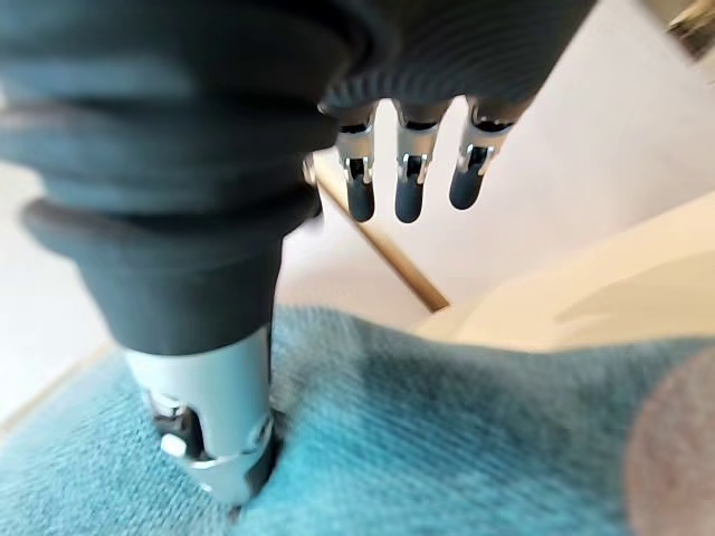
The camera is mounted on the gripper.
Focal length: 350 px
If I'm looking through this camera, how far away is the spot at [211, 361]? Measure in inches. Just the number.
2.6
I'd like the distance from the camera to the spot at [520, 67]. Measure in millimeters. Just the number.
66
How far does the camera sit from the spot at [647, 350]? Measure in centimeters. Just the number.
8.5
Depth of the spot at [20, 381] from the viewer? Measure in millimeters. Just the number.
533
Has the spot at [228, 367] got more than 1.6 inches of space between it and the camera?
yes
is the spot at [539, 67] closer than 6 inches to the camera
yes
